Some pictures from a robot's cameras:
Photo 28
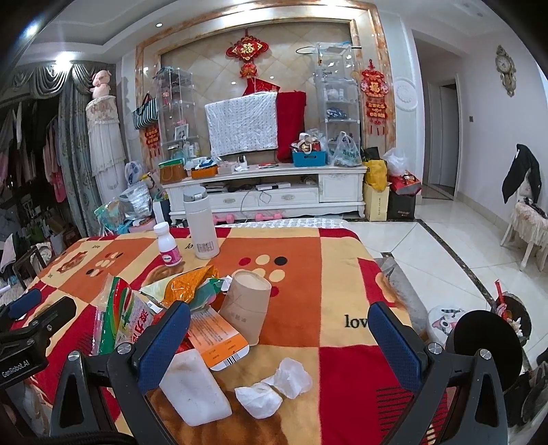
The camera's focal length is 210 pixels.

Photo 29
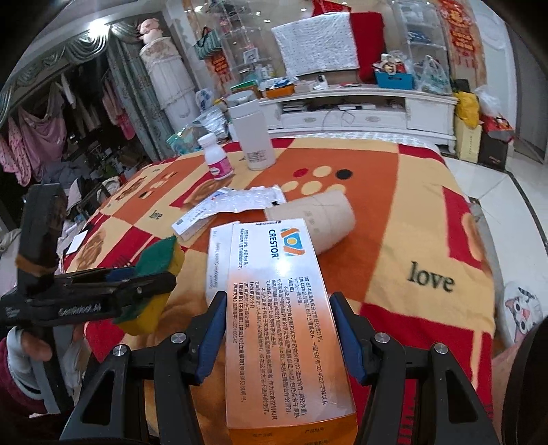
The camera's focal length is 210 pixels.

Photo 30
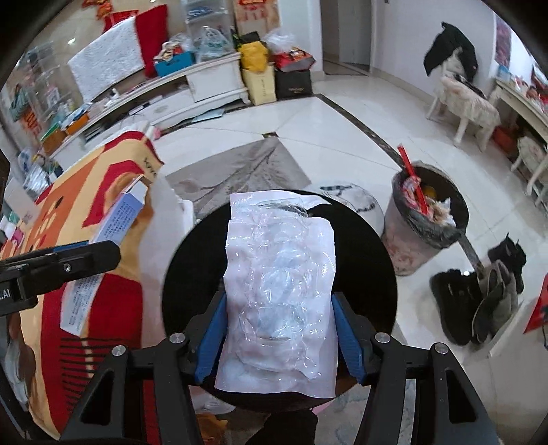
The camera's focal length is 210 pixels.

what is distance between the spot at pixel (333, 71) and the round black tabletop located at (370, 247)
311 centimetres
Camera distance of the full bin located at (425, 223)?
39 centimetres
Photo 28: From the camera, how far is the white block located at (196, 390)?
17 centimetres
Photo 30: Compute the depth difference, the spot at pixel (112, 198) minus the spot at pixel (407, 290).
-37 centimetres
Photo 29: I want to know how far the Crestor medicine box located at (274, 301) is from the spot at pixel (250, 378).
4 centimetres
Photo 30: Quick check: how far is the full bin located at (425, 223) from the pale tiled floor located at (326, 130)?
99 centimetres
